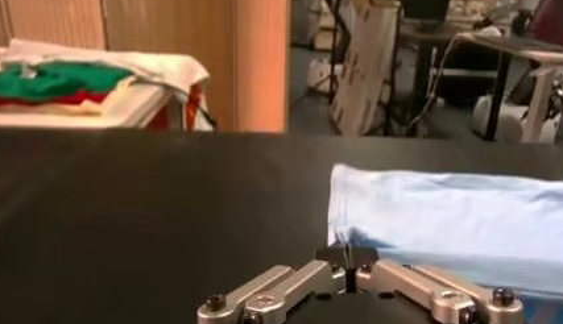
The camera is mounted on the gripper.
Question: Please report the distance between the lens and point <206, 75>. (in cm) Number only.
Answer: 119.2

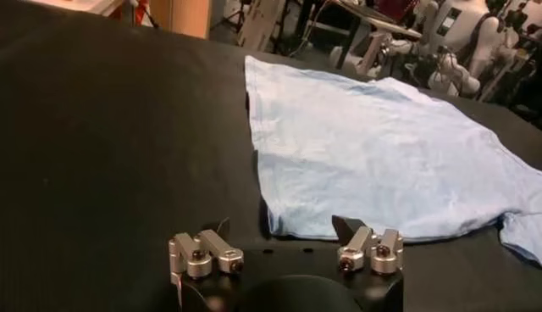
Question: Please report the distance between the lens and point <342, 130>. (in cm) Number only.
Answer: 44.5

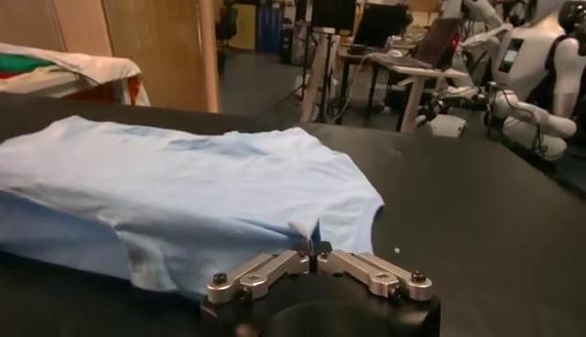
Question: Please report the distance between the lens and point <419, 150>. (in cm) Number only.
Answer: 56.9

